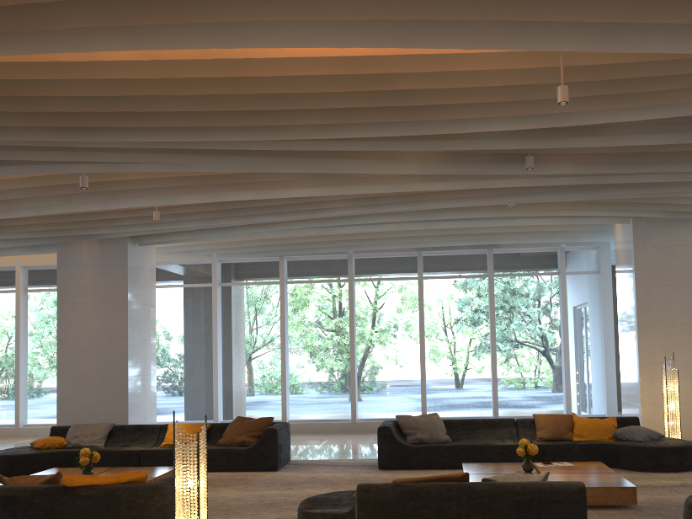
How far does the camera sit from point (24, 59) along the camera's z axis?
611 cm

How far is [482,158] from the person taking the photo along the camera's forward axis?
8114 mm

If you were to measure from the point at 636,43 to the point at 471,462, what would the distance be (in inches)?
237

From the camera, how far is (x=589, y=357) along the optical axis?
46.6 feet

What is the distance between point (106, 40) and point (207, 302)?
1074 cm

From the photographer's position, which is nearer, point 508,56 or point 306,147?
point 508,56

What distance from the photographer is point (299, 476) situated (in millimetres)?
9315

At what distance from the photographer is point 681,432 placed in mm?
11338

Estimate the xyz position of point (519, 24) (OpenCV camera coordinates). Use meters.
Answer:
(1.13, -1.53, 4.93)

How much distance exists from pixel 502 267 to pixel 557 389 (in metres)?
2.61

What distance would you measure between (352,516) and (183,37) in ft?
11.7

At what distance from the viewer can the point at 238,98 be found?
657 cm

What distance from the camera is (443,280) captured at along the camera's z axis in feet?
48.4

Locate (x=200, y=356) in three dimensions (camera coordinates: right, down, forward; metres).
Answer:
(-2.94, 1.98, 15.19)

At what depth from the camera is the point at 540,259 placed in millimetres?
14560

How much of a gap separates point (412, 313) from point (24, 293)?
8043mm

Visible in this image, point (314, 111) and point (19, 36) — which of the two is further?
point (314, 111)

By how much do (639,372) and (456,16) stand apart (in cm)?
858

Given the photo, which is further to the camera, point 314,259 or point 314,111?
point 314,259

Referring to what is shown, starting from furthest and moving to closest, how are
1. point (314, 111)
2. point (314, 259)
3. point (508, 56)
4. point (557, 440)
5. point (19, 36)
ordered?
point (314, 259), point (557, 440), point (314, 111), point (508, 56), point (19, 36)

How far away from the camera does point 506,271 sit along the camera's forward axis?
1461cm

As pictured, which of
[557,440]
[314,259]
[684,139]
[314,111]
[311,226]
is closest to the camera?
[314,111]

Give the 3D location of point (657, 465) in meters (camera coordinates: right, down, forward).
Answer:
(3.77, 2.49, 8.77)
